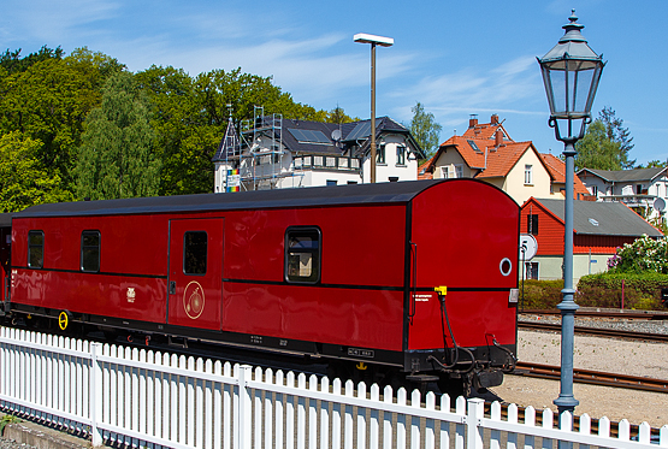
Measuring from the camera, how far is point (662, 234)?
61832 millimetres

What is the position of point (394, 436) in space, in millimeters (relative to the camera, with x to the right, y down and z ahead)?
(465, 1664, 6826)

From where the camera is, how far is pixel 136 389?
348 inches

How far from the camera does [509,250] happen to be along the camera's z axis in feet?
40.9

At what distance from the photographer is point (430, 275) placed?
1114cm

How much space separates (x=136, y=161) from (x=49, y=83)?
11.3 meters

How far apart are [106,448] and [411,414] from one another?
4.28 m

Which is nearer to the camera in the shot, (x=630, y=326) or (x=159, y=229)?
(x=159, y=229)

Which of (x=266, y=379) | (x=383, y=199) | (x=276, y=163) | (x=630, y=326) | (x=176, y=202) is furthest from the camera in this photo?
(x=276, y=163)

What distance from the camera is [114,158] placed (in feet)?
181

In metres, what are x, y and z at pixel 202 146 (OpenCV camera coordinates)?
(-10.76, -6.36, 70.67)

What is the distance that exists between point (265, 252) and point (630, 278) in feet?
83.5

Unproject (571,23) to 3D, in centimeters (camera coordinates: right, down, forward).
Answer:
(206, -175, 782)

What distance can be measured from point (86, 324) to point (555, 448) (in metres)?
13.0

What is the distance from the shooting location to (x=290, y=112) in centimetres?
7900

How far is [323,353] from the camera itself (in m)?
11.7

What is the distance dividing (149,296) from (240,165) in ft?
169

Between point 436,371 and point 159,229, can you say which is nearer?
point 436,371

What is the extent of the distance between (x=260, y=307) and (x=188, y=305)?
1990 mm

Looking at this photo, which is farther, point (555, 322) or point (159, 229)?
point (555, 322)

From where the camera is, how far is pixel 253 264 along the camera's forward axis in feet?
42.0

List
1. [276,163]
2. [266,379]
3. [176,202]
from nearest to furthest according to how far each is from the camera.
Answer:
[266,379] < [176,202] < [276,163]

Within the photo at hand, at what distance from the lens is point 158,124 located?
239ft
